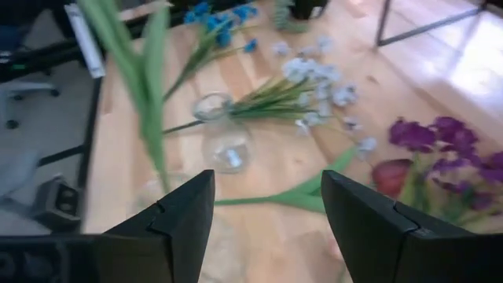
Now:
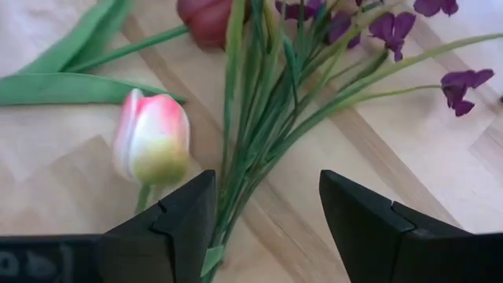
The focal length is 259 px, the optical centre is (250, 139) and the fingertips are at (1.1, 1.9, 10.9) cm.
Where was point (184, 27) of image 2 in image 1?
[373, 183]
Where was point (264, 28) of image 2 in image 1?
[424, 194]
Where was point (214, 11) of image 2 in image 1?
[394, 181]
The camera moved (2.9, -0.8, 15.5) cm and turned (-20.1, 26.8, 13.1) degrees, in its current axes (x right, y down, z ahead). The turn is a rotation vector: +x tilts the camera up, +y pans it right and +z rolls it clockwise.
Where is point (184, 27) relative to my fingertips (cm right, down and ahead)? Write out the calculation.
Same point in image 1: (373, 183)
Lens distortion: small
Without the rotation = (373, 183) rotated by (20.1, -26.8, -13.1) degrees = (240, 77)
Parallax in x = 240 - 184 = 56 px
Pixels from centre = 240 - 250 = -10 px
Depth = (focal length * move right - pixels from centre * move ahead) / parallax = (259 * 2.9 - (-10) * 15.5) / 56 = (751.1 - (-155)) / 56 = 906.1 / 56 = 16.2 cm
Right of the camera = (x - centre x) * depth / focal length = (184 - 250) * 16.2 / 259 = -4.1 cm
Down from the camera = (y - centre y) * depth / focal length = (27 - 139) * 16.2 / 259 = -7.0 cm
Offset = (right, down, depth) - fingertips = (-4.1, -7.0, 16.2) - (1.1, 1.9, 10.9) = (-5.2, -8.9, 5.3) cm
Would closing now pinch that exact spot? no
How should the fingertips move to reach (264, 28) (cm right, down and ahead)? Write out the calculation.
Same point in image 1: (424, 194)
Lens distortion: small
Without the rotation = (424, 194) rotated by (20.1, -26.8, -13.1) degrees = (280, 78)
Parallax in y = 78 - 28 = 50 px
Pixels from centre = 78 - 139 = -61 px
Depth = (focal length * move down - pixels from centre * move ahead) / parallax = (259 * (-0.8) - (-61) * 15.5) / 50 = (-207.2 - (-945.5)) / 50 = 738.3 / 50 = 14.8 cm
Right of the camera = (x - centre x) * depth / focal length = (264 - 250) * 14.8 / 259 = 0.8 cm
Down from the camera = (y - centre y) * depth / focal length = (28 - 139) * 14.8 / 259 = -6.3 cm
Offset = (right, down, depth) - fingertips = (0.8, -6.3, 14.8) - (1.1, 1.9, 10.9) = (-0.3, -8.2, 3.9) cm
Would closing now pinch that exact spot? no
